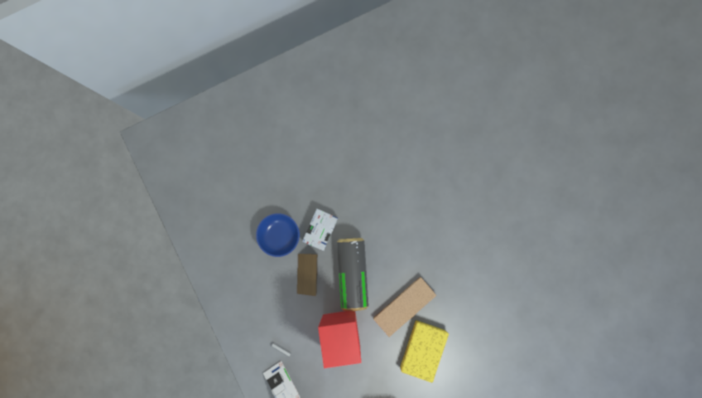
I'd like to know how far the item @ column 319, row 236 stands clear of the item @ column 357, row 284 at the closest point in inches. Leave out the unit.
0.6
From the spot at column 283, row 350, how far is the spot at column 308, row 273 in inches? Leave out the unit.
6.1
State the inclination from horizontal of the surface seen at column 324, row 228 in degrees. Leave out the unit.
0
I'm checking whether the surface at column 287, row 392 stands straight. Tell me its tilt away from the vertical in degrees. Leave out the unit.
62
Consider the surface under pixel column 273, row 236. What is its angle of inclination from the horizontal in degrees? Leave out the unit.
0
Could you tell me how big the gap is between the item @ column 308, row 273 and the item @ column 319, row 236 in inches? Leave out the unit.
0.4
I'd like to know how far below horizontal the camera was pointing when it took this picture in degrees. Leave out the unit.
87
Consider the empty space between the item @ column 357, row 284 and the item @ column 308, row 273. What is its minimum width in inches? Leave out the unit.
1.5
